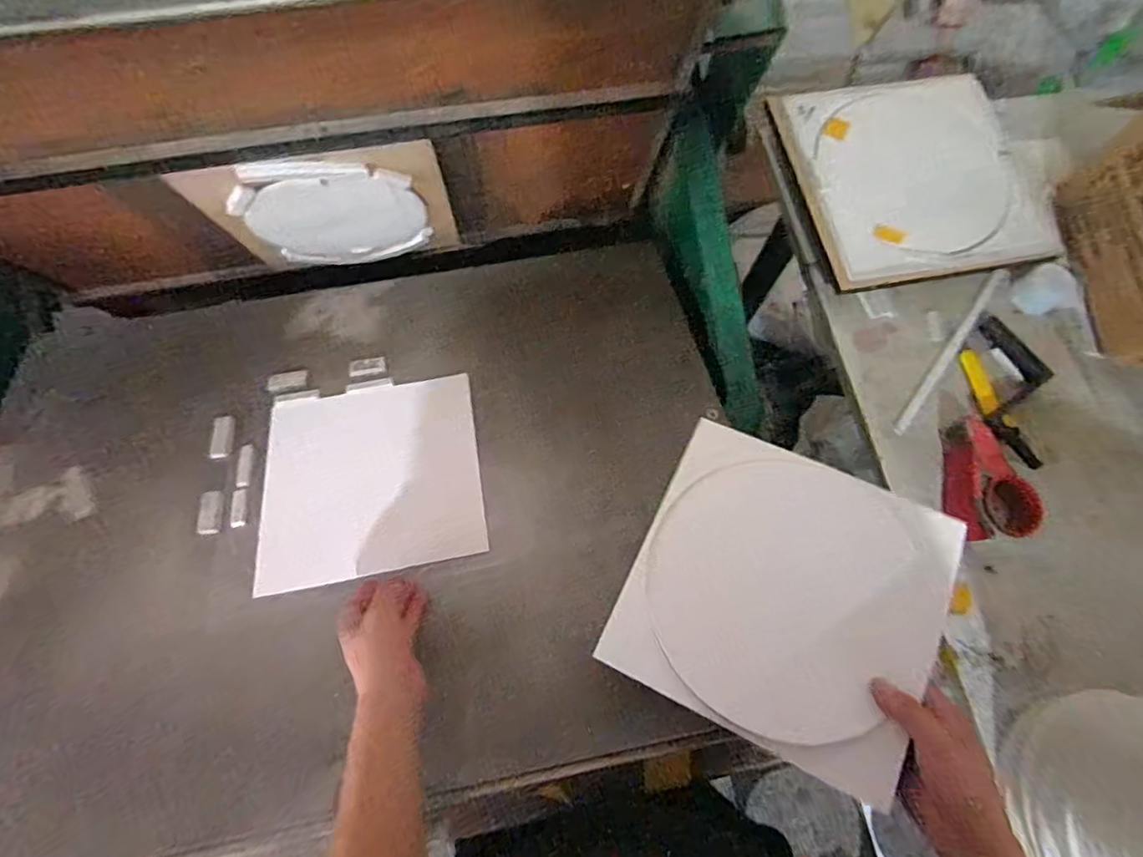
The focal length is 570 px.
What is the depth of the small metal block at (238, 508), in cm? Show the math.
Edges: (240, 488), (237, 528)
Actual size ≈ 4.7 cm
Apparent size = √((240 - 237)² + (528 - 488)²) = 40 px
Depth = focal length · actual size / apparent size = 570 · 4.7 / 40 = 67.0 cm
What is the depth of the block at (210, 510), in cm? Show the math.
Edges: (213, 490), (207, 535)
Actual size ≈ 5.3 cm
Apparent size = √((213 - 207)² + (535 - 490)²) = 45 px
Depth = focal length · actual size / apparent size = 570 · 5.3 / 45 = 67.1 cm
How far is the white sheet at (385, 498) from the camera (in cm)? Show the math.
Edges: (260, 506), (481, 474)
Actual size ≈ 27.2 cm
Apparent size = √((481 - 260)² + (506 - 474)²) = 223 px
Depth = focal length · actual size / apparent size = 570 · 27.2 / 223 = 69.5 cm
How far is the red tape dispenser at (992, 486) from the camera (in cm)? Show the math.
Edges: (948, 427), (1028, 536)
Actual size ≈ 18.1 cm
Apparent size = √((1028 - 948)² + (536 - 427)²) = 135 px
Depth = focal length · actual size / apparent size = 570 · 18.1 / 135 = 76.4 cm
